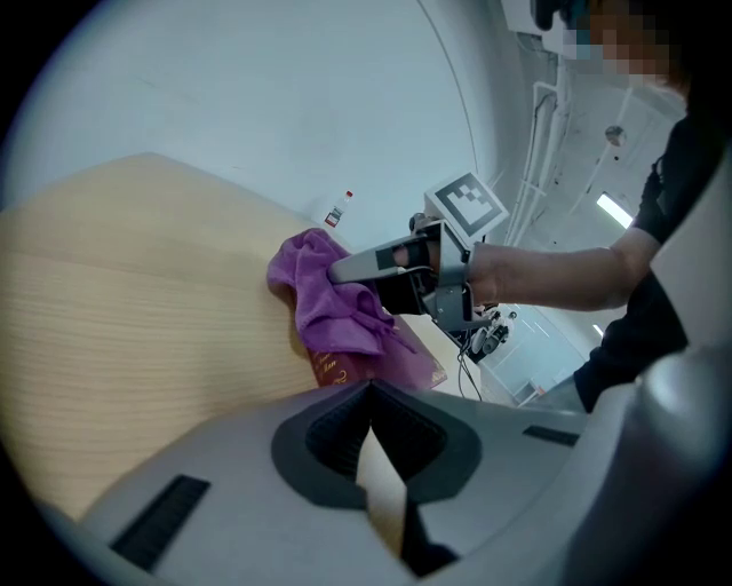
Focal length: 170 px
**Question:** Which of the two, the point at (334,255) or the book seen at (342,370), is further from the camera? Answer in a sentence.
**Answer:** Between the point at (334,255) and the book seen at (342,370), the one lying at greater depth is the point at (334,255).

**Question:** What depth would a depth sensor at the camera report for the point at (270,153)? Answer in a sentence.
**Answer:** From where the picture was taken, the point at (270,153) is about 22.5in away.

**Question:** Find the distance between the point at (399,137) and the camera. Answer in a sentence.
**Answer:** The depth of the point at (399,137) is 32.8in.

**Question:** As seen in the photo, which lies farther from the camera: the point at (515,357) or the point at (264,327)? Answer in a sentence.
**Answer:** Ranking the point at (515,357) and the point at (264,327) by depth, the farther comes out as the point at (515,357).

